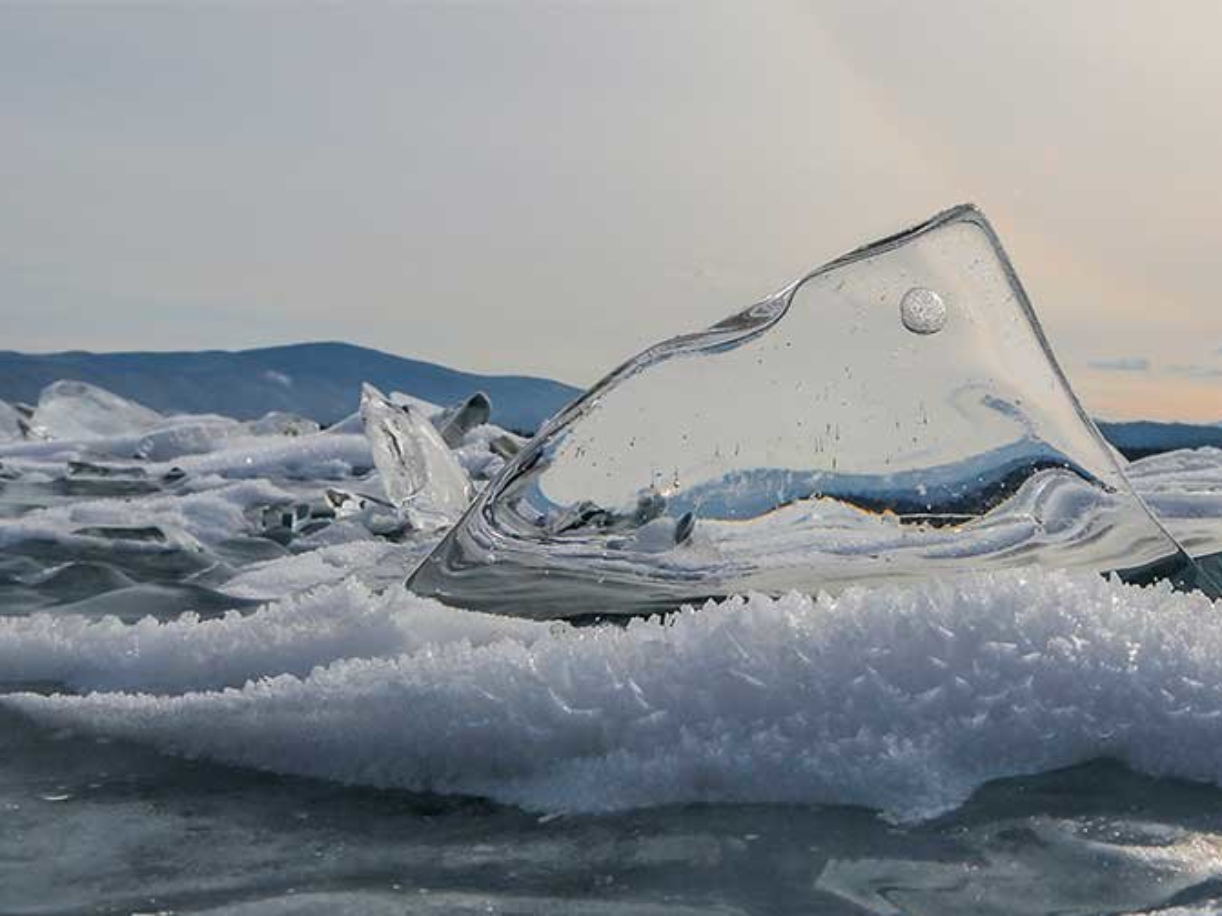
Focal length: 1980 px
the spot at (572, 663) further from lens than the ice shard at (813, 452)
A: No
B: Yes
A
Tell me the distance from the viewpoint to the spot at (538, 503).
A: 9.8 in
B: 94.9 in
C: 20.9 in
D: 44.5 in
D
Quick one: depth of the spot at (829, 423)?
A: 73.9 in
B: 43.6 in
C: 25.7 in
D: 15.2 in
B
